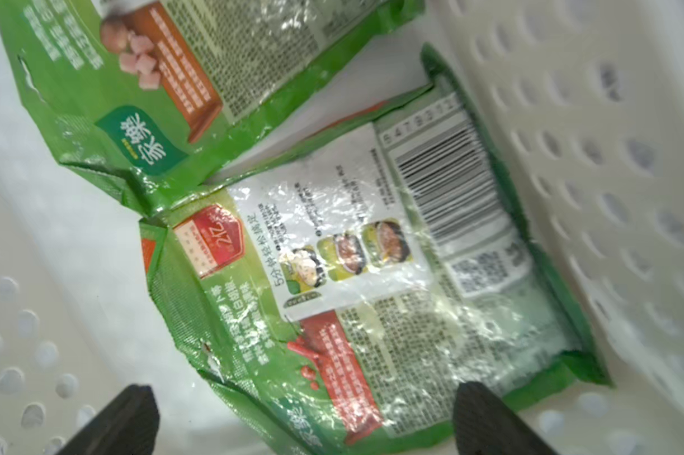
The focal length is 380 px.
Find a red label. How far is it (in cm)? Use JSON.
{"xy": [322, 345], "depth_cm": 14.6}
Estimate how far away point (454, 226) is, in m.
0.126
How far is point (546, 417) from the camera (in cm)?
13.3
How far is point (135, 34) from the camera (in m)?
0.136
